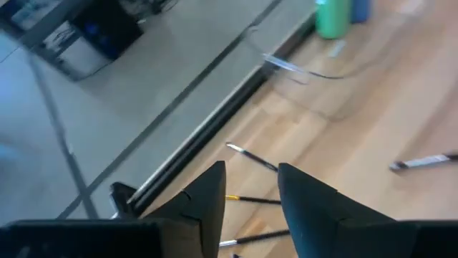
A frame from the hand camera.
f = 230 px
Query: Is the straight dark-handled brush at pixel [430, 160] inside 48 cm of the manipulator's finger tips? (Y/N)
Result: Y
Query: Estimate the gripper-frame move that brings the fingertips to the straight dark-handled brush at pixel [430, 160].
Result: right: 21.5 cm, down: 6.5 cm and forward: 13.7 cm
